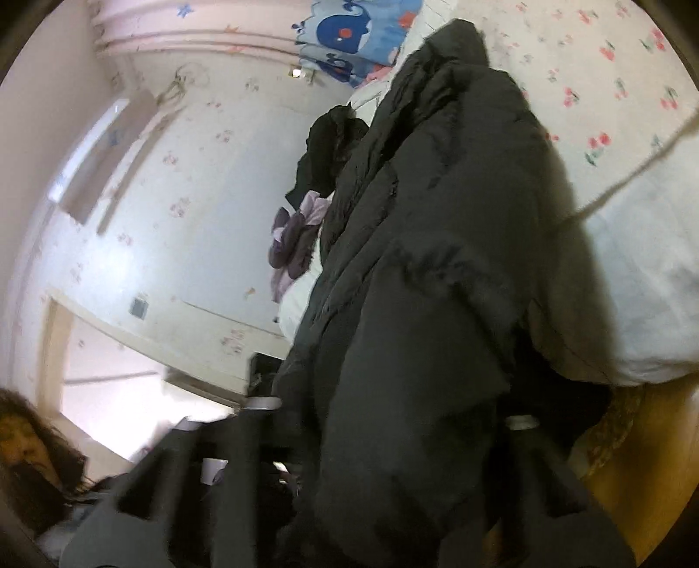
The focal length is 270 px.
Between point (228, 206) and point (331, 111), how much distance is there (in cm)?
70.8

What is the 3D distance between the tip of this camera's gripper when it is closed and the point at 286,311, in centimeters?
83.9

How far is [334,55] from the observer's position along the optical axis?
967mm

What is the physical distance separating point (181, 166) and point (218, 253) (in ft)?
2.09

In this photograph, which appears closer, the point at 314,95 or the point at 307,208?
the point at 307,208

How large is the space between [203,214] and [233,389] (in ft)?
2.92

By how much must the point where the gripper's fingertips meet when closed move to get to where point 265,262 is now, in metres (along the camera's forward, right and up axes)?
(1.130, -0.397, 0.138)

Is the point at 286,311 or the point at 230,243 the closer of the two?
the point at 286,311

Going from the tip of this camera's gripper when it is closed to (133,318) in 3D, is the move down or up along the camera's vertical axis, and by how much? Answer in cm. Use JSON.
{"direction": "down", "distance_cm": 13.8}

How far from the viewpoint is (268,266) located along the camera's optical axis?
4.134 feet

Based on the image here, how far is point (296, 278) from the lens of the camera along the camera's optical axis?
91.0 cm

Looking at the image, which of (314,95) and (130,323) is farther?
(314,95)

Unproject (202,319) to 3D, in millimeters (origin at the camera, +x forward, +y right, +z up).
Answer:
(1129, -684, -169)

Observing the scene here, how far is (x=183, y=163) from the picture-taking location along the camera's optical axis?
1.25 metres

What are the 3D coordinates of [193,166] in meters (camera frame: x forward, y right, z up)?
(1.268, -0.894, 0.680)

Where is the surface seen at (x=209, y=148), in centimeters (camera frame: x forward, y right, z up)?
(131.4, -82.4, 81.0)

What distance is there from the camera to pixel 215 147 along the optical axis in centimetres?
132.3

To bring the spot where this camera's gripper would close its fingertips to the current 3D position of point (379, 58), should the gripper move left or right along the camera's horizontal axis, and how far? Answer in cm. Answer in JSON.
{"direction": "right", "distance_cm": 14.6}

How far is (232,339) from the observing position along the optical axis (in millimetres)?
1152

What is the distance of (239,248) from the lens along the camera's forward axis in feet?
4.08

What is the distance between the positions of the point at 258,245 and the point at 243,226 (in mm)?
135

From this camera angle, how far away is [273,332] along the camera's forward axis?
121.0 cm

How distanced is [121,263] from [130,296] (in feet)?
0.64

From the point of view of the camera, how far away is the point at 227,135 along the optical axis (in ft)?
4.46

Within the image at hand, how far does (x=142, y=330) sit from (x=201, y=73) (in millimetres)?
1676
